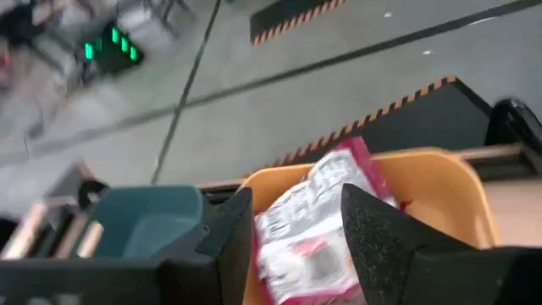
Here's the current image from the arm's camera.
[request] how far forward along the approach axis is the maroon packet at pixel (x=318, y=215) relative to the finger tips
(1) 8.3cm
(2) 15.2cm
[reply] 1
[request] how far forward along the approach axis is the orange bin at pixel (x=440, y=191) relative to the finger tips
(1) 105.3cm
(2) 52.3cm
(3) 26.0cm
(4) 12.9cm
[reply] 4
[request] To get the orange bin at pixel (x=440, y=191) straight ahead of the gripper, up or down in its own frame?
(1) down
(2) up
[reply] 1
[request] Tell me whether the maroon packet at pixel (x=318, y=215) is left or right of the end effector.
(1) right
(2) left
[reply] 1
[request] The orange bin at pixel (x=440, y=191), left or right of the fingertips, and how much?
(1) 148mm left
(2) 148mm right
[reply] 2
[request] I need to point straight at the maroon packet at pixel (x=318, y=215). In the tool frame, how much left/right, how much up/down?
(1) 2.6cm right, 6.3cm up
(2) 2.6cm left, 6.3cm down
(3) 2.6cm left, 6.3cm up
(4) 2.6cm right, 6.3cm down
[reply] 4
